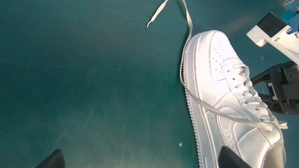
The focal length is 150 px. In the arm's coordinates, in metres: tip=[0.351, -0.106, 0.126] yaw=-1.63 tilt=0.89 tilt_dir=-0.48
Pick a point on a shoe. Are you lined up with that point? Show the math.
Shoe: pixel (221, 81)
Where the gripper would land if it went straight down: (96, 137)
Offset right in the picture ≈ 0.176 m
Offset up in the picture ≈ 0.073 m
Picture right, in the arm's axes = (cos(yaw), sin(yaw)) = (cos(-1.63), sin(-1.63)) = (-0.059, -0.998)
Picture up, in the arm's axes = (-sin(yaw), cos(yaw)) = (0.998, -0.059)
Move = offset right * picture right + offset up * picture up = 0.176 * (-0.059, -0.998) + 0.073 * (0.998, -0.059) = (0.062, -0.180) m
Goal = tip + move = (0.351, -0.106) + (0.062, -0.180) = (0.413, -0.286) m
Distance to move = sqrt(0.062^2 + (-0.180)^2) = 0.190 m
Lined up (within 0.02 m)? 0.190 >= 0.02, so no
